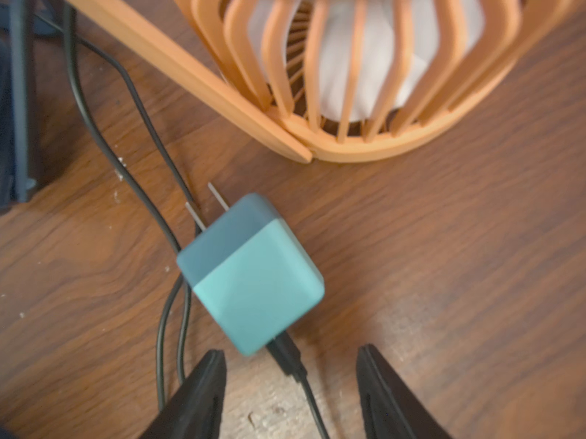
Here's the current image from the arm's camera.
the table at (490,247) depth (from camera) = 0.106 m.
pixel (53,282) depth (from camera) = 0.130 m.
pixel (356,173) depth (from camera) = 0.113 m.
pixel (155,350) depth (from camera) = 0.122 m.
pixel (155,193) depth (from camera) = 0.124 m.
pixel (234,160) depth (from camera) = 0.120 m.
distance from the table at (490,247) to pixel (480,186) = 0.024 m.
